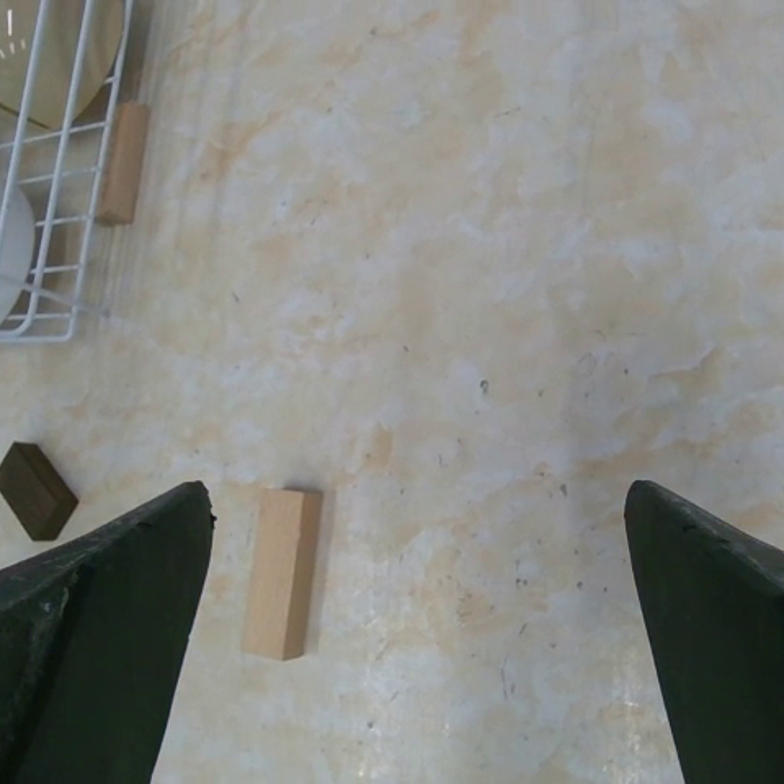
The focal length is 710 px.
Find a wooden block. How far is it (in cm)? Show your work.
Location: (289, 510)
Opposite edges: (272, 657), (292, 490)
Apparent size = √((292 − 272)² + (657 − 490)²) = 168 px
Real size ≈ 7.4 cm
Distance = focal length × real size ÷ apparent size = 710 × 7.4 ÷ 168 = 31.3 cm
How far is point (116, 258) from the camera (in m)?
0.43
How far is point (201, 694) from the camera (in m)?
0.35
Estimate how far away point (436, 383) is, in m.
0.32
